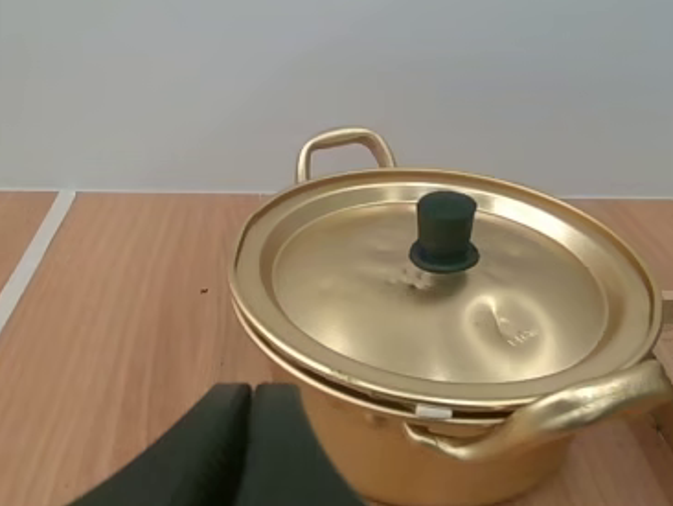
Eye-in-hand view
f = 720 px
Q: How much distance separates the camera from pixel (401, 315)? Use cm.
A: 26.1 cm
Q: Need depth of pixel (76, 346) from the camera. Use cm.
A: 35.4 cm
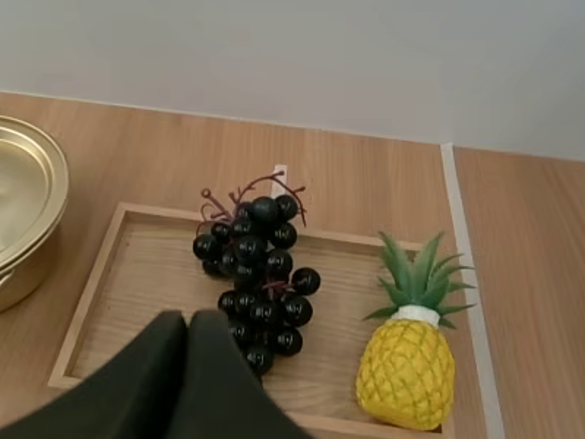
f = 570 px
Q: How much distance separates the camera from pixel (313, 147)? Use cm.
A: 63.9 cm
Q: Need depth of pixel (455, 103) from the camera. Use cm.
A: 62.0 cm
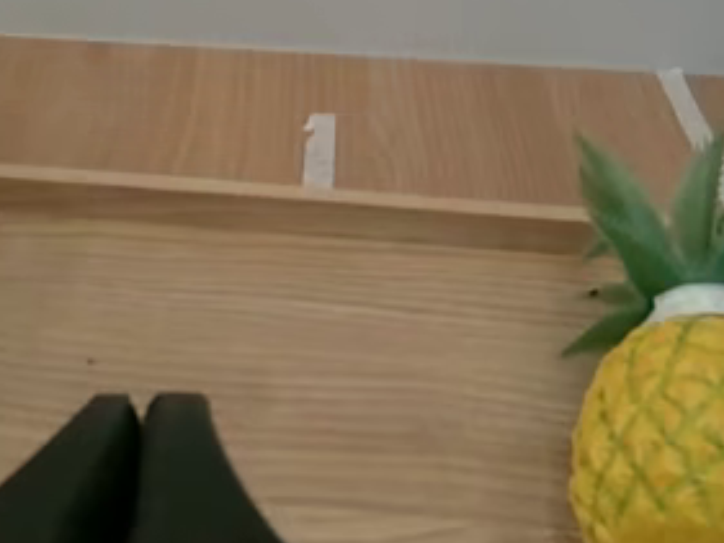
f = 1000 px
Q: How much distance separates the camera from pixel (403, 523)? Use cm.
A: 26.5 cm
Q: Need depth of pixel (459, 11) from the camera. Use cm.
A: 47.0 cm
